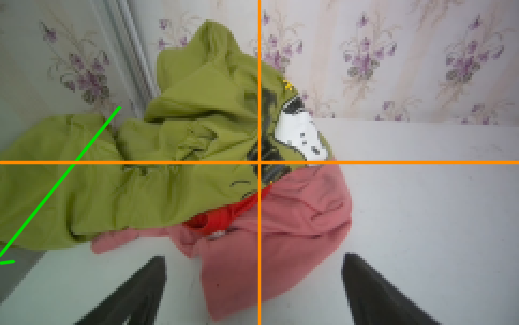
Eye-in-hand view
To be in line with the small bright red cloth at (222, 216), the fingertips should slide 3.8 centimeters left.
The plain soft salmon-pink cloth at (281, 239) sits 12.8 centimeters from the gripper's fingertips.
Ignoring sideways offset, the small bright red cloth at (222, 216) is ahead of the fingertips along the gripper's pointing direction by 10.0 centimeters.
